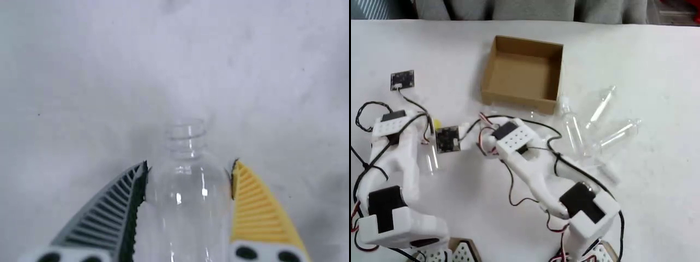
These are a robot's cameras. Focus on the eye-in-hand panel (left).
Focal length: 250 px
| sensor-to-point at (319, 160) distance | 0.14 m |
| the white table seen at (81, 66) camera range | 0.13 m |
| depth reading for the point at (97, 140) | 0.14 m |
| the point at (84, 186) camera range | 0.14 m |
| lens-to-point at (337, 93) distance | 0.13 m |
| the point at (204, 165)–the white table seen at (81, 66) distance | 0.09 m |
